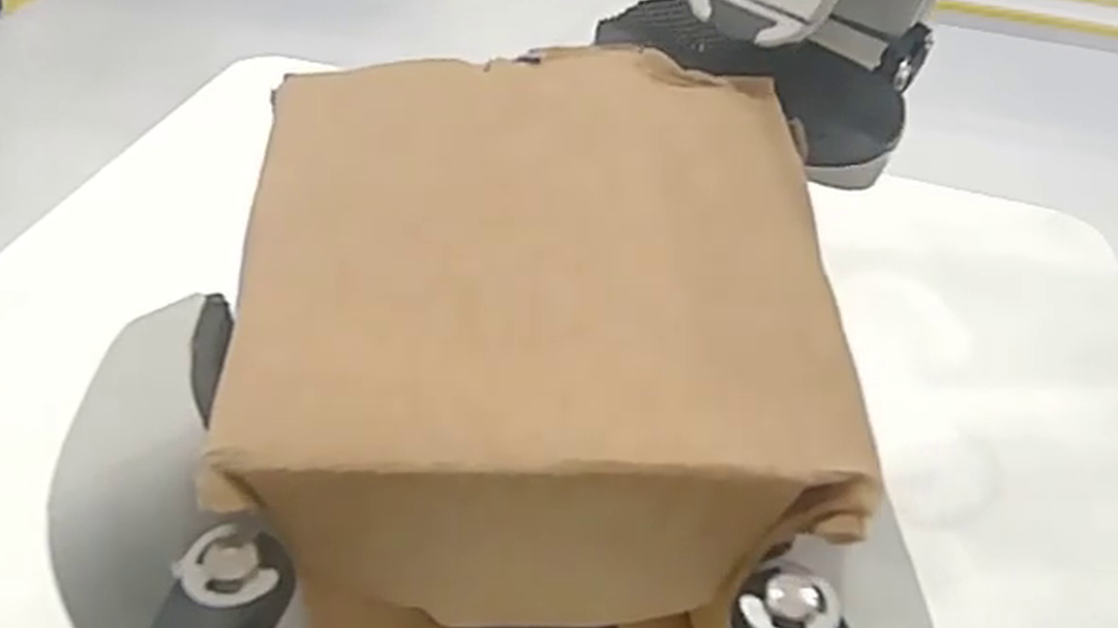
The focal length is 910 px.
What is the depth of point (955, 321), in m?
0.477
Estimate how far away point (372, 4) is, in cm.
241.8
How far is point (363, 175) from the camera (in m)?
0.112
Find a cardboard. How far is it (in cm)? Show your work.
Position in the image: (538, 376)
Edges: (209, 433), (867, 425)
Apparent span = sqrt((867 - 209)^2 + (433 - 425)^2) = 658 px
Real span: about 6.7 cm
Depth = focal length * real span / apparent span = 910 * 6.7 / 658 = 9.3 cm
